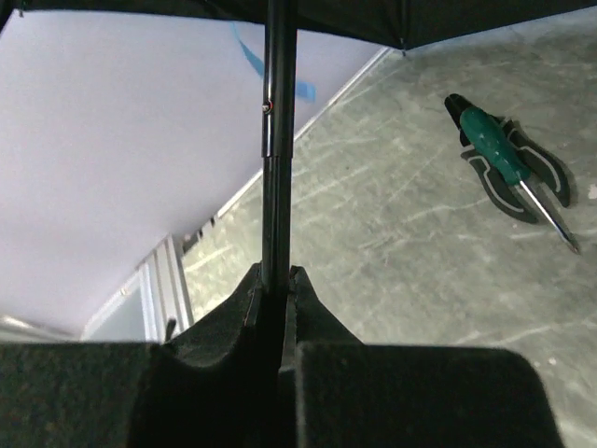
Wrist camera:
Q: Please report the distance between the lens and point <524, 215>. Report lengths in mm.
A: About 336 mm from the camera.
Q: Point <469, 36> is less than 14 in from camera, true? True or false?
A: False.
